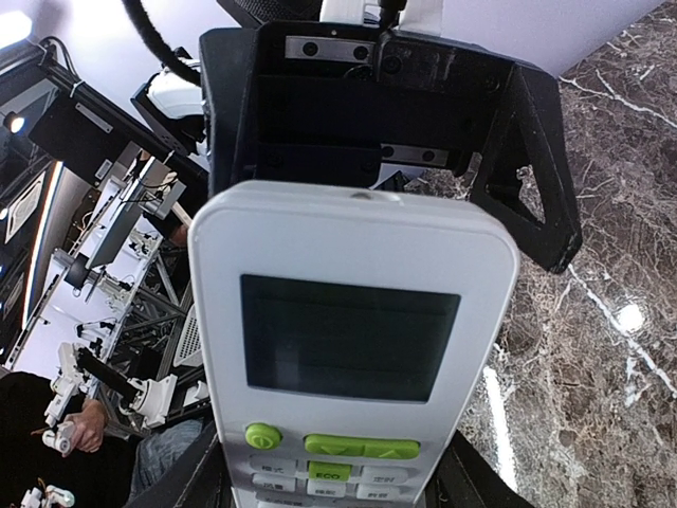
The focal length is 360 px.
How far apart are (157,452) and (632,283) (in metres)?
1.023

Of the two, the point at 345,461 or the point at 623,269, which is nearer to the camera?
the point at 345,461

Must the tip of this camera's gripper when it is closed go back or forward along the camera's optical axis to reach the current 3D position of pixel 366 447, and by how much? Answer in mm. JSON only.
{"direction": "back", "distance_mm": 22}

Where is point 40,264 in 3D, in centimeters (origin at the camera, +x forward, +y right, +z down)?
(414.5, -420.0, 13.5)

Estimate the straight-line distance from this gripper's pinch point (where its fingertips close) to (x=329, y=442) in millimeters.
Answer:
25

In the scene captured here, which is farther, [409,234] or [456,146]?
[456,146]

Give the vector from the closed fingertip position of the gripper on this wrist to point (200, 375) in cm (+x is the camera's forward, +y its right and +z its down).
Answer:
(72.1, -31.2, 24.1)

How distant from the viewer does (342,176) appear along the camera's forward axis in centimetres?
15.4

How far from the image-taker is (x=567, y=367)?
27.3cm

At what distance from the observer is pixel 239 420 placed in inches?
2.85

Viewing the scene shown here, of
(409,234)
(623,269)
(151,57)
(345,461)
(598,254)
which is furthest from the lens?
(151,57)

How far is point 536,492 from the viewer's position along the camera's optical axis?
0.747ft

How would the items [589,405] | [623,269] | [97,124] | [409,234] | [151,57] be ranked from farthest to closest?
[97,124]
[151,57]
[623,269]
[589,405]
[409,234]

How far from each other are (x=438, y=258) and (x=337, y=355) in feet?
0.082

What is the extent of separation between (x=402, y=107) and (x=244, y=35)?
69 mm

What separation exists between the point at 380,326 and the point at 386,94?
0.106 metres

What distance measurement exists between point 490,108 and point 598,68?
50.7 cm

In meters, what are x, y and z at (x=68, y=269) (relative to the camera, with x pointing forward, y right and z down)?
(2.793, -2.433, 0.136)

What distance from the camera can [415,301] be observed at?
0.059m

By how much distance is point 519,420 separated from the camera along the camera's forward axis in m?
0.282

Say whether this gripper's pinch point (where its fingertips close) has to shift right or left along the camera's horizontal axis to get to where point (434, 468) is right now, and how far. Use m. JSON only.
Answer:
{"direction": "right", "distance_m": 0.025}

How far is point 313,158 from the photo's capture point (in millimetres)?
148

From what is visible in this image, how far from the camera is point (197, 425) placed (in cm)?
73.6

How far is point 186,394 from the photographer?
856 millimetres

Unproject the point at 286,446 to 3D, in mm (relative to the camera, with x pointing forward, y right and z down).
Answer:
(74, -10, 43)

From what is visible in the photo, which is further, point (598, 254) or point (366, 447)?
point (598, 254)

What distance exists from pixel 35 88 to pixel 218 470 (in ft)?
13.920
